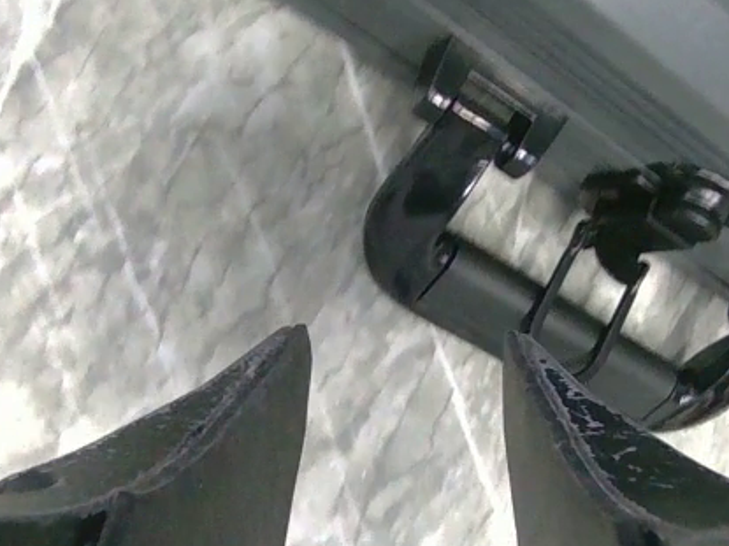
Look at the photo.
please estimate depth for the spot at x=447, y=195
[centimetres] 19.5
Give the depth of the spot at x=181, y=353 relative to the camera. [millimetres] 204
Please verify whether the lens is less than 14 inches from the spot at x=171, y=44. Yes.
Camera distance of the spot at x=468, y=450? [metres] 0.233
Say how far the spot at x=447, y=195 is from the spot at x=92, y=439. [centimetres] 10.8
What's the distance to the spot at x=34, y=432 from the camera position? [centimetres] 19.2
